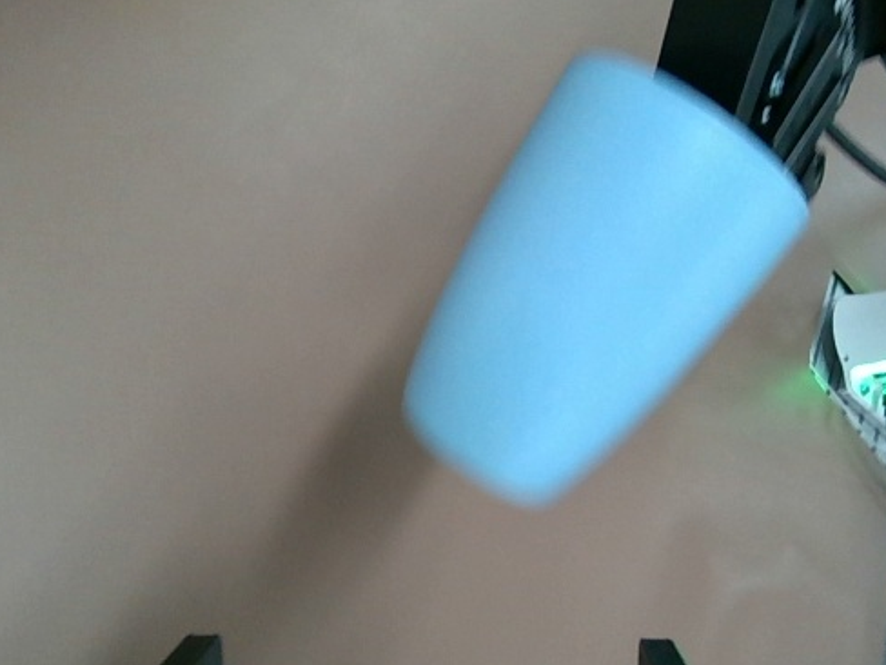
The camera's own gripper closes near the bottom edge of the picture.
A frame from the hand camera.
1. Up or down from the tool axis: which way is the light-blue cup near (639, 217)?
up
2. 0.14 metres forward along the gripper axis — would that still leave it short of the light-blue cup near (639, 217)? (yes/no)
no
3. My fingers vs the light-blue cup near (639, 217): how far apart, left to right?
67 millimetres right
